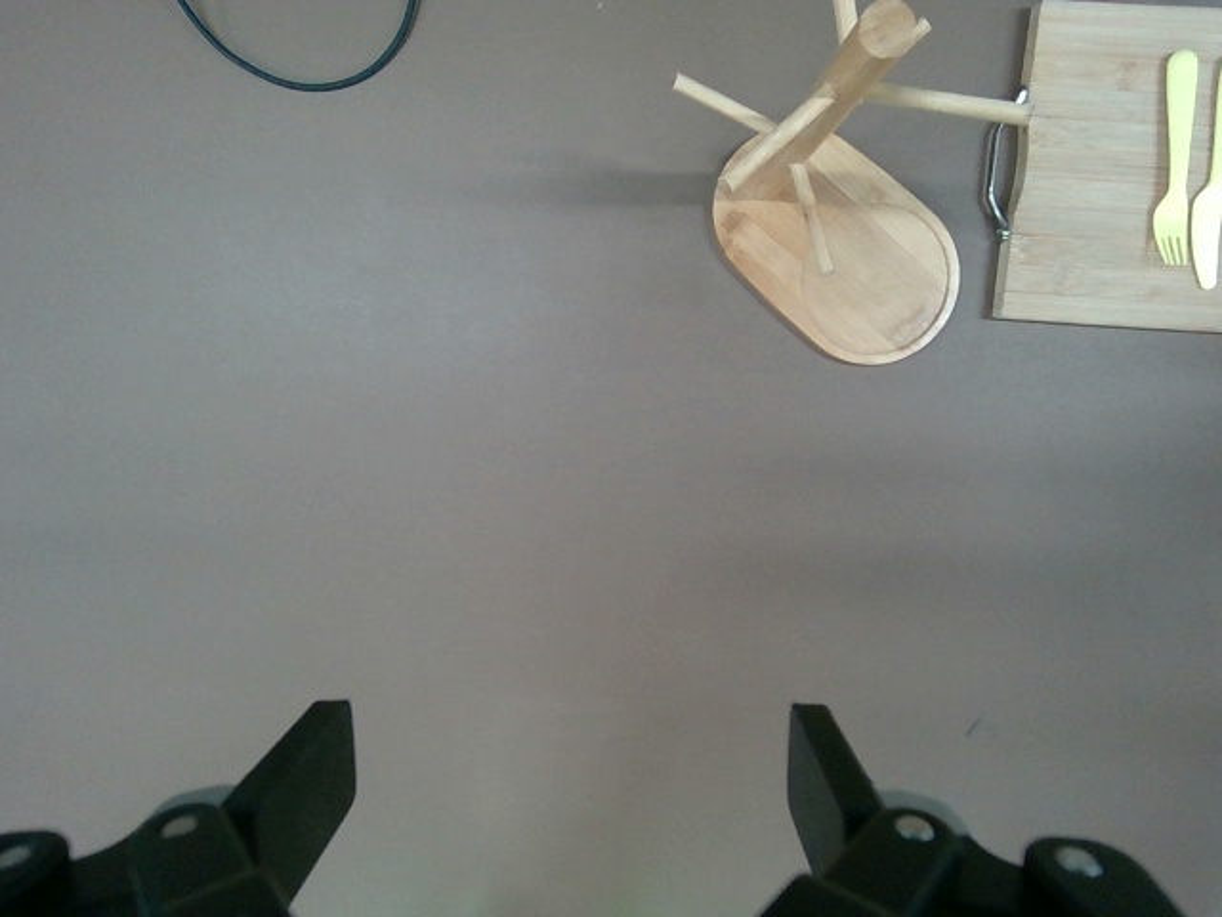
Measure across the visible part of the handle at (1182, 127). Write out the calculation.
True size ~ 9.9 cm
Opposite edges: (1182, 50), (1182, 188)
Size in the image = 188 - 50 = 138 px
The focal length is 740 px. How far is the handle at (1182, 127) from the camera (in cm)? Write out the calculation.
Depth = focal length * true size / size in the image = 740 * 9.9 / 138 = 53.1 cm
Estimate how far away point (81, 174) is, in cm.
59.9
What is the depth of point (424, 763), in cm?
66.6
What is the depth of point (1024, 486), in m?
0.62
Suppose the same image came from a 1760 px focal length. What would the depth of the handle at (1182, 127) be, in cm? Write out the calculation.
Depth = focal length * true size / size in the image = 1760 * 9.9 / 138 = 126.3 cm
